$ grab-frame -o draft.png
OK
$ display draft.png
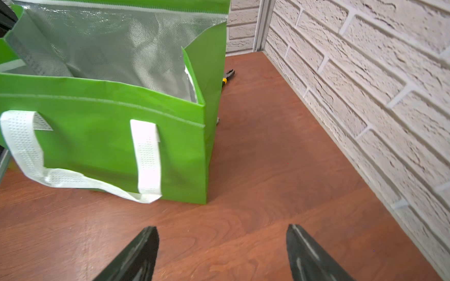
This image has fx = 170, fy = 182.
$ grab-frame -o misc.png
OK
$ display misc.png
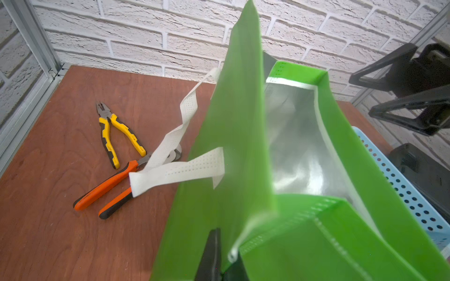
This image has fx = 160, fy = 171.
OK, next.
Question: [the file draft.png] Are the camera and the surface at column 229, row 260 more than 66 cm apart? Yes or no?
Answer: No.

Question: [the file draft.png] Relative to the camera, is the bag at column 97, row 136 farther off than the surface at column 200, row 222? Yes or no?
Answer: No.

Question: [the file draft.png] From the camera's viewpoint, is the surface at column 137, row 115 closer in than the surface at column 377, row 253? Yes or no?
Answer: Yes.

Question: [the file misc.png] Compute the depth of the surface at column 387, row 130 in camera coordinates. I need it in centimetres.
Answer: 69.5 cm.

